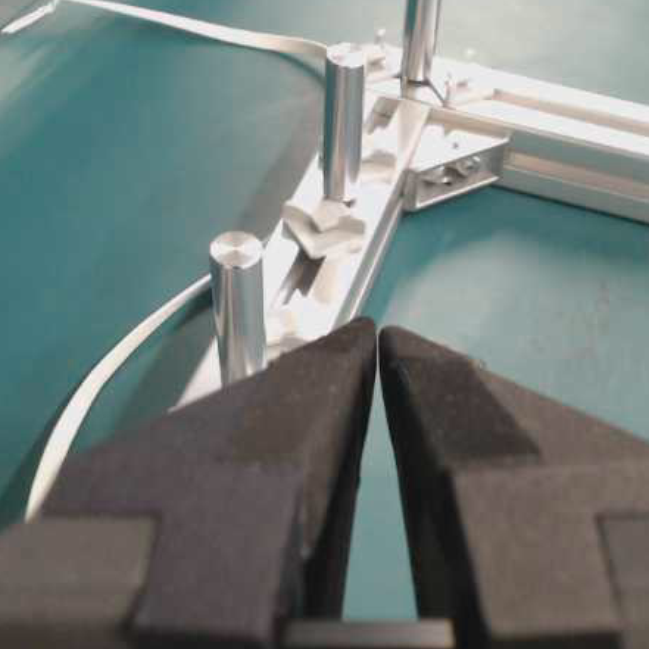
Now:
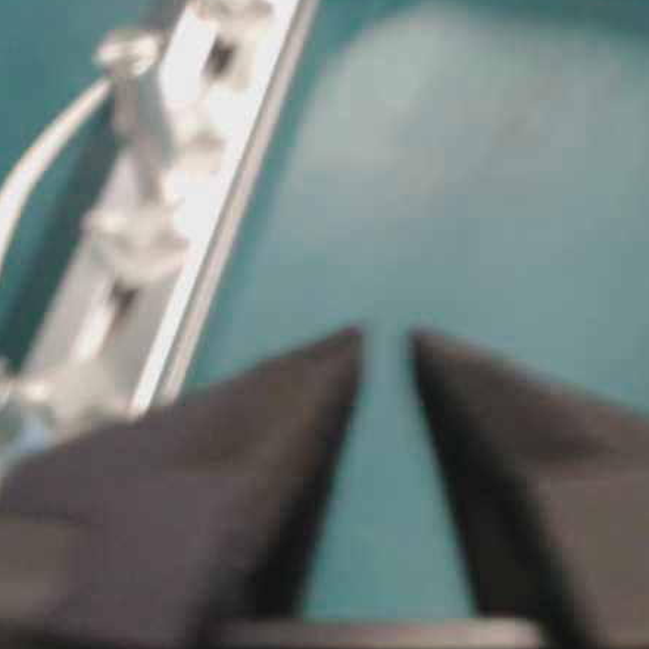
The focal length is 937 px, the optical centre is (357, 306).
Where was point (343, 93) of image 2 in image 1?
[415, 312]
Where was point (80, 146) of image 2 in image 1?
[159, 343]
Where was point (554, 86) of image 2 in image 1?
[618, 319]
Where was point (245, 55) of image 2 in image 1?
[329, 266]
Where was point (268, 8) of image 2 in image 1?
[354, 226]
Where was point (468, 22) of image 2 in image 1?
[535, 256]
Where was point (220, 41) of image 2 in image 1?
[306, 254]
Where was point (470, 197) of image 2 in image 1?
hidden
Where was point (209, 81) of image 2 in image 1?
[293, 289]
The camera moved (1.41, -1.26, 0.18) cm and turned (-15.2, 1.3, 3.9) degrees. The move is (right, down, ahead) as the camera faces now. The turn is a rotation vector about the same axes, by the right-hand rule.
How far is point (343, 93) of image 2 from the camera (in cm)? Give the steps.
In image 1: (415, 312)
Lens distortion: small
Without the rotation = (415, 312) rotated by (15.2, -1.3, -3.9) degrees = (387, 55)
Shift in x = 387 - 343 = 44 px
Pixels from centre = 387 - 357 = 30 px
Depth = (focal length × move right - pixels from centre × move ahead) / shift = (937 × 1.41 - 30 × 0.18) / 44 = (1321.17 - 5.4) / 44 = 1315.77 / 44 = 29.9 cm
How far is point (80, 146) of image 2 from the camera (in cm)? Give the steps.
In image 1: (159, 343)
Lens distortion: small
Without the rotation = (159, 343) rotated by (15.2, -1.3, -3.9) degrees = (126, 105)
Shift in x = 126 - 80 = 46 px
Pixels from centre = 126 - 357 = -231 px
Depth = (focal length × move right - pixels from centre × move ahead) / shift = (937 × 1.41 - (-231) × 0.18) / 46 = (1321.17 - (-41.58)) / 46 = 1362.75 / 46 = 29.6 cm
